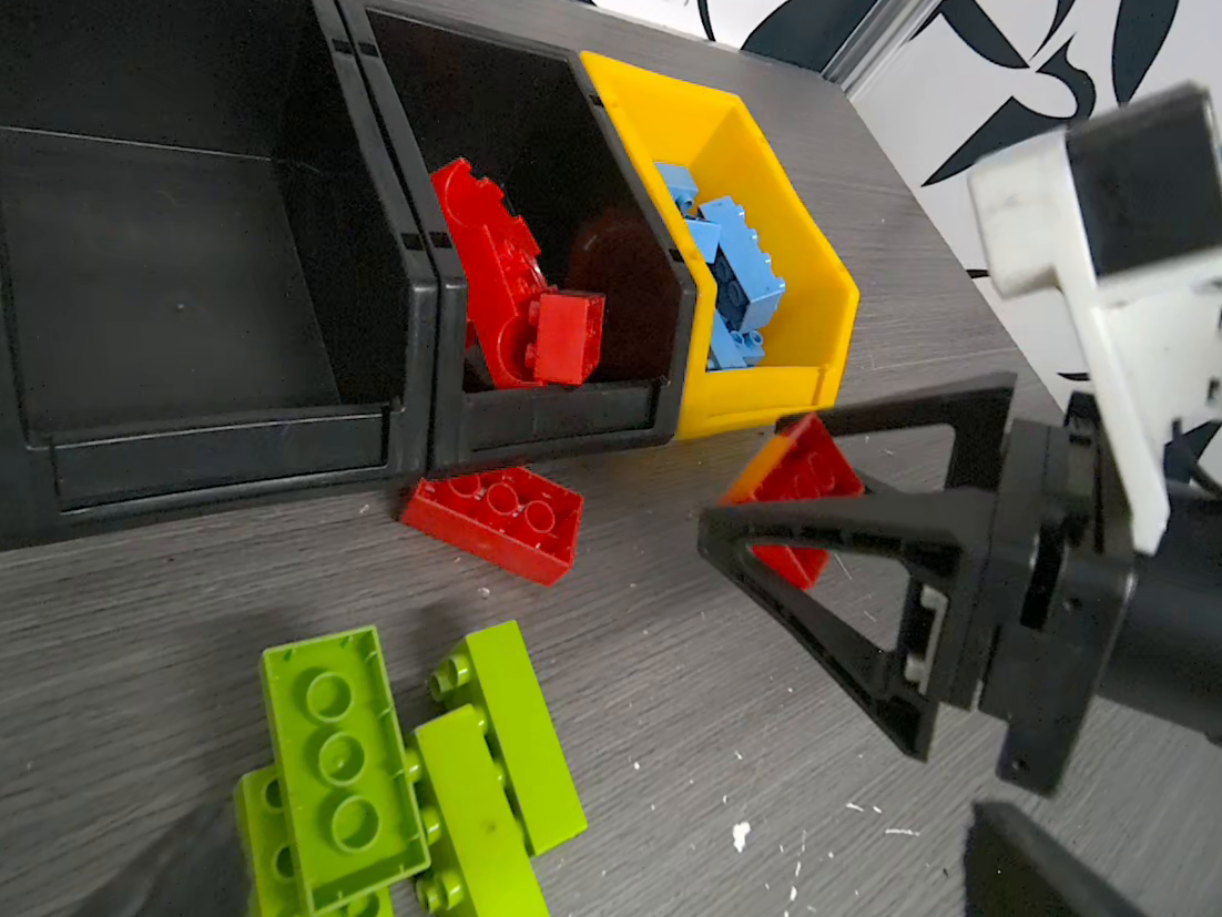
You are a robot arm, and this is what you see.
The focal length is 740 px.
> If this photo were flipped upside down, would the lime green brick at (490, 681) appear below the red lego at (505, 515)?
No.
> After mirroring the image top-to-bottom, which would appear higher, the red lego at (505, 515) or the lime green brick at (490, 681)?
The lime green brick.
